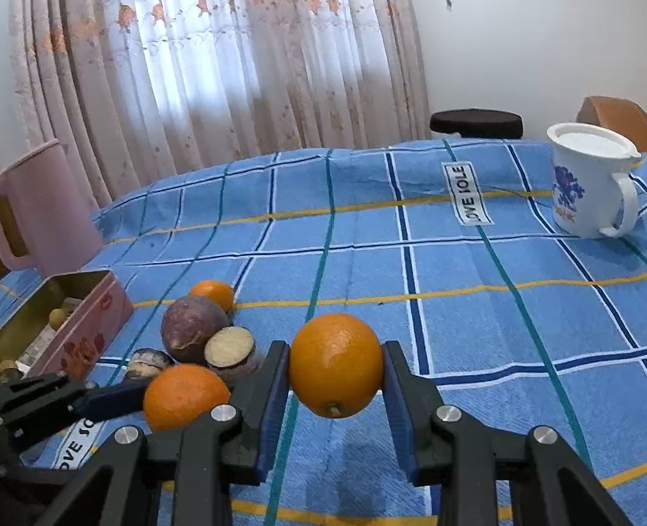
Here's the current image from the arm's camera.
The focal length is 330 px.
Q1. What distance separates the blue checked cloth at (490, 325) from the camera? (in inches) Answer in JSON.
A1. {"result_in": 7.6}

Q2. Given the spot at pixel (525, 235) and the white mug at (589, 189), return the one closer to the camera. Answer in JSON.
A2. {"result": "white mug at (589, 189)"}

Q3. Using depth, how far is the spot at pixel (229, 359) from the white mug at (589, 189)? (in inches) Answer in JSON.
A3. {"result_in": 12.7}

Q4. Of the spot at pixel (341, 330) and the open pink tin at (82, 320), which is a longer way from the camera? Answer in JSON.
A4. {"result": "open pink tin at (82, 320)"}

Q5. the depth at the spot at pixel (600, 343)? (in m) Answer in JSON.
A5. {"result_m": 0.151}

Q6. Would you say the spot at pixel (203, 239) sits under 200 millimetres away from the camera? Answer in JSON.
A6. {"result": false}

